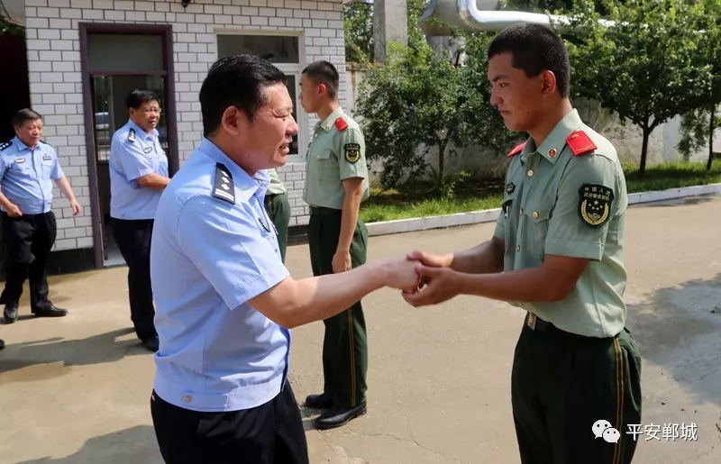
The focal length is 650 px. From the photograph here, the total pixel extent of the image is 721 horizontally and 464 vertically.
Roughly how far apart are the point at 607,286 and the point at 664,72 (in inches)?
439

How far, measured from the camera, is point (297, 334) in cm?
515

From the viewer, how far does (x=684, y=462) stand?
310 cm

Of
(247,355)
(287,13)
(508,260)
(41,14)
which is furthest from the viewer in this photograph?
(287,13)

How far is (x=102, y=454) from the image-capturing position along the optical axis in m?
3.37

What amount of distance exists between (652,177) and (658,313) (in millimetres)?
8848

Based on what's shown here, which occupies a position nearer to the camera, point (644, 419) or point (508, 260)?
point (508, 260)

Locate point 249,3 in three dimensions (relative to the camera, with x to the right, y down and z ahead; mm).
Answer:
(-1352, -2782, 7949)

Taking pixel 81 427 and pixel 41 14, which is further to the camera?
pixel 41 14

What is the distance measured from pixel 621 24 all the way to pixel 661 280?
7797 mm

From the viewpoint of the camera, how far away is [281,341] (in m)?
1.84

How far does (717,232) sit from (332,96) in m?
6.38

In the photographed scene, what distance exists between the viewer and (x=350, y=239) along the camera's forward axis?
3.55m

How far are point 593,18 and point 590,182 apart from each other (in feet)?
39.1

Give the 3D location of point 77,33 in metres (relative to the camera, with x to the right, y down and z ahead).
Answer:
(-3.04, -2.13, 7.04)

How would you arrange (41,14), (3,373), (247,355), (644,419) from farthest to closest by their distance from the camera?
(41,14) > (3,373) > (644,419) > (247,355)

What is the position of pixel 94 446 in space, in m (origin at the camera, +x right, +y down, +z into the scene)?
(-1.41, 1.14, 3.46)

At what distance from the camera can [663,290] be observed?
5.83 metres

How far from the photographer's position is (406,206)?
10.2 meters

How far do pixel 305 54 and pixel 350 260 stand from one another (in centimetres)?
536

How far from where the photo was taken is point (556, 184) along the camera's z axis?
6.19 feet

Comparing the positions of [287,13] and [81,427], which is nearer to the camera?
[81,427]

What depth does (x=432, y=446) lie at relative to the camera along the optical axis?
3355 mm
